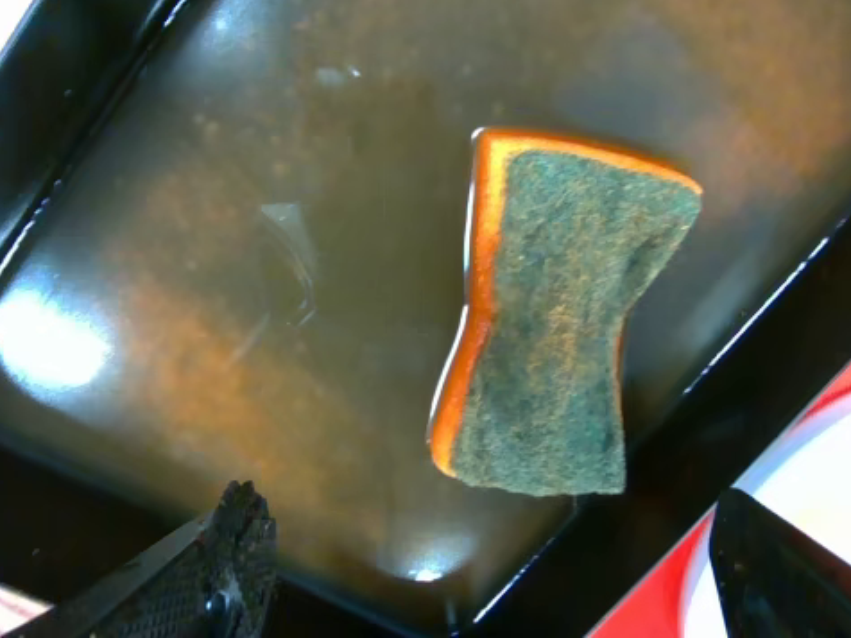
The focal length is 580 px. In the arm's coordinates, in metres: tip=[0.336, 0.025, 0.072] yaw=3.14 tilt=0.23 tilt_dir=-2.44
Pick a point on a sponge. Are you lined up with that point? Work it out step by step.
Sponge: pixel (584, 208)
Where the gripper would land: (444, 368)
Offset right in the picture: about 0.032 m
Offset up in the picture: about 0.044 m
Picture right, in the arm's axes = (cos(yaw), sin(yaw)) = (cos(3.14), sin(3.14)) = (-1.000, 0.002)
Picture up, in the arm's axes = (-sin(yaw), cos(yaw)) = (-0.002, -1.000)
Move = offset right * picture right + offset up * picture up = 0.032 * (-1.000, 0.002) + 0.044 * (-0.002, -1.000) = (-0.032, -0.044) m
New position = tip + move = (0.336, 0.025) + (-0.032, -0.044) = (0.304, -0.019) m
Distance to move = sqrt((-0.032)^2 + (-0.044)^2) = 0.054 m
Lined up (within 0.02 m)? 0.054 >= 0.02, so no
